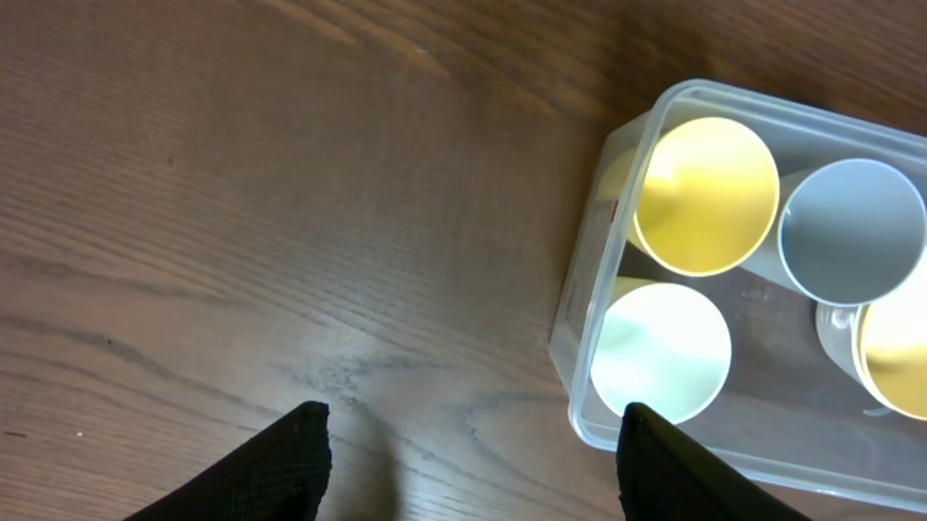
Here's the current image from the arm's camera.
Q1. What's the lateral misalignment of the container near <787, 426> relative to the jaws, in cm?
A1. Right: 24 centimeters.

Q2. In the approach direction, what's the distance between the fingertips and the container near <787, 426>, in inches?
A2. 8 inches.

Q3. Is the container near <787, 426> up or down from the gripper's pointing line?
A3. Down.

